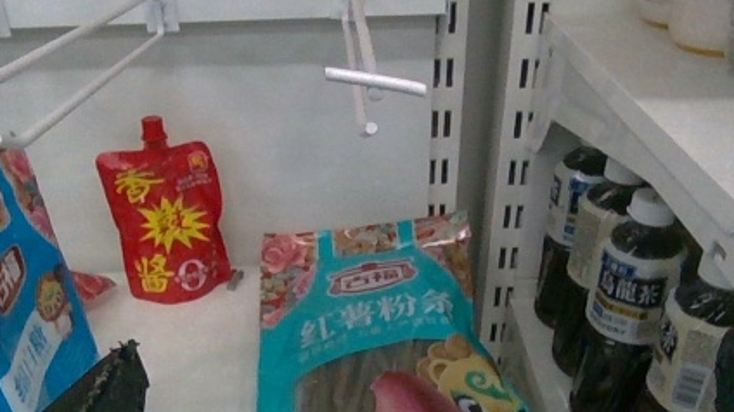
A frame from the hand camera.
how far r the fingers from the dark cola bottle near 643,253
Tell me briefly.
The dark cola bottle near 643,253 lies roughly 0.425 meters from the fingertips.

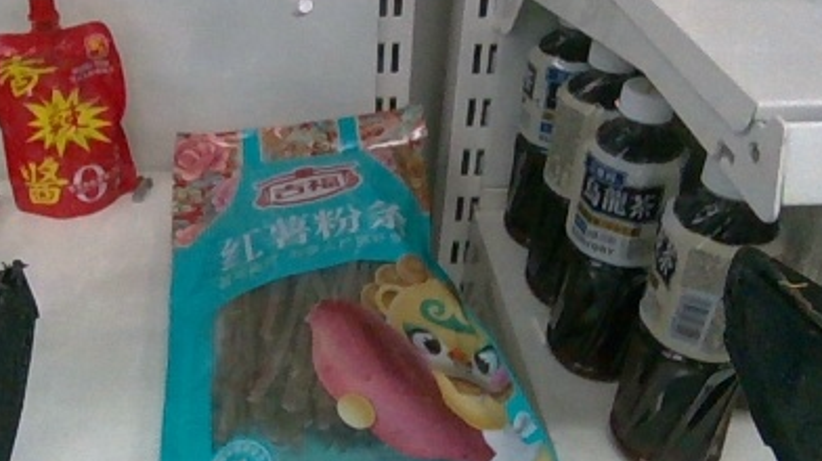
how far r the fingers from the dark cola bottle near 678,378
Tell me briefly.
The dark cola bottle near 678,378 lies roughly 0.428 meters from the fingertips.

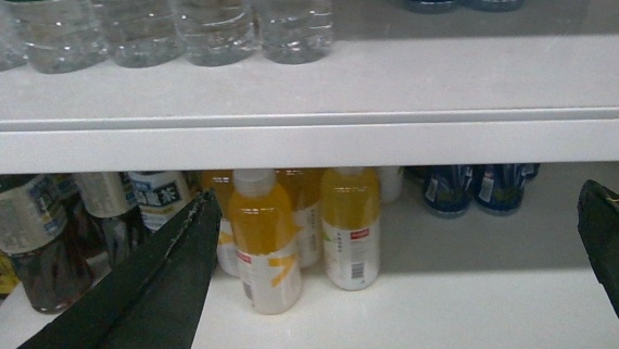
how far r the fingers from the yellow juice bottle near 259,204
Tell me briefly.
The yellow juice bottle near 259,204 lies roughly 0.346 meters from the fingertips.

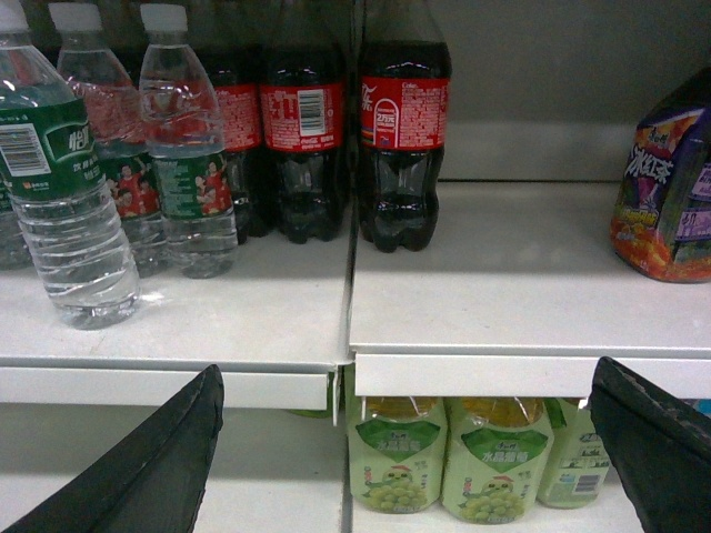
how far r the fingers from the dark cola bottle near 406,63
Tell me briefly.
The dark cola bottle near 406,63 lies roughly 0.335 meters from the fingertips.

